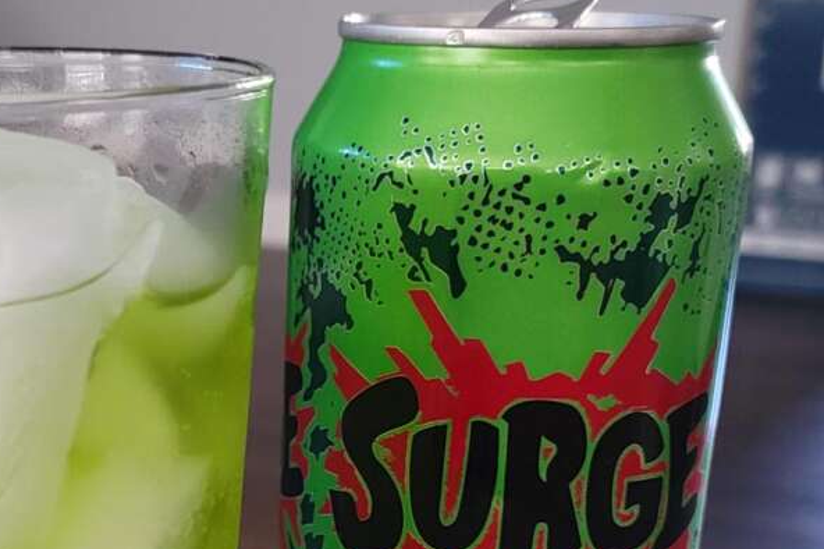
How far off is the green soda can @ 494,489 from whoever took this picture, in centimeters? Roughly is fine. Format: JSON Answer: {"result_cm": 35}
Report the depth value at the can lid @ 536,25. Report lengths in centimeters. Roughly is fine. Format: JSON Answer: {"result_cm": 36}
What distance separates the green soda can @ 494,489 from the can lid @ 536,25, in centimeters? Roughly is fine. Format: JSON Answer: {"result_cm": 7}
